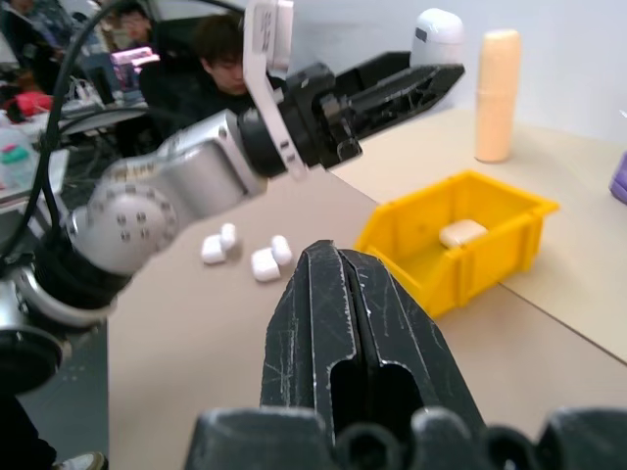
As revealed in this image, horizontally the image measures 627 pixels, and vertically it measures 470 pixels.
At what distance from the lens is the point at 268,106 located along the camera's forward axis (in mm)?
231

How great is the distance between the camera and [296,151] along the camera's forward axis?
0.806 feet

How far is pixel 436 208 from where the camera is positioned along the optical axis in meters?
0.441

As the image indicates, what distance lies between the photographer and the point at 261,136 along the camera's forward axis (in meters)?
0.246

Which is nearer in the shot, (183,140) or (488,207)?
(183,140)

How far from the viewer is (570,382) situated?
0.968 ft

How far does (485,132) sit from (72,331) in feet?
2.007

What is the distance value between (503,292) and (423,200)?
0.407 feet

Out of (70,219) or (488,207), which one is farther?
(488,207)

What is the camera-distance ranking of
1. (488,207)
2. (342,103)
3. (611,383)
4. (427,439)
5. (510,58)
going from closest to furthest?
(427,439) < (342,103) < (611,383) < (488,207) < (510,58)

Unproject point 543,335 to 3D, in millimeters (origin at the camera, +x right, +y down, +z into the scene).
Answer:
(205, 88, 335)

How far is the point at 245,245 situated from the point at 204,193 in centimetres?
29.5

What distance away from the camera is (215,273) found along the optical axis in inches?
19.49

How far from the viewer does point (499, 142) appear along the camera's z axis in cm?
61.3

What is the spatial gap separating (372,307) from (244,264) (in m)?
0.445

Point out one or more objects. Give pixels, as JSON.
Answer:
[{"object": "bin", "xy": [509, 220]}]

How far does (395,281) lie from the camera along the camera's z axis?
0.245 ft

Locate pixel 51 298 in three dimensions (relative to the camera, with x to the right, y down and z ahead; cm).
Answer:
(-17.4, 4.3, 25.9)
